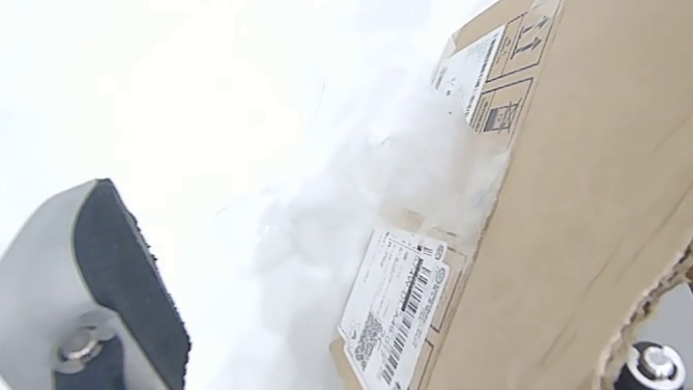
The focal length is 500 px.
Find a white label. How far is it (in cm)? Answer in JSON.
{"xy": [404, 274], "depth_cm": 24.8}
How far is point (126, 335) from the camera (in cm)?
8.8
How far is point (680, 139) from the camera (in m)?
0.090
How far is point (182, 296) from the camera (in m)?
0.313
